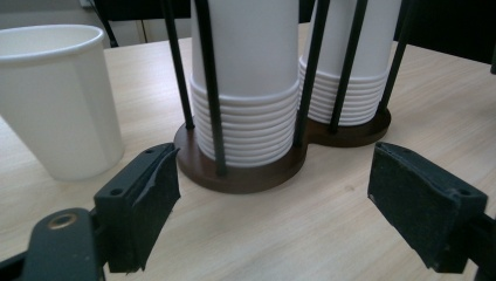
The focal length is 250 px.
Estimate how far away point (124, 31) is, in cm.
136.6
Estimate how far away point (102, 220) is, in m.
0.06
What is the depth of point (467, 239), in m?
0.06
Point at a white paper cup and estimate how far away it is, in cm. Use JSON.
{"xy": [57, 108], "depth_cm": 14.5}
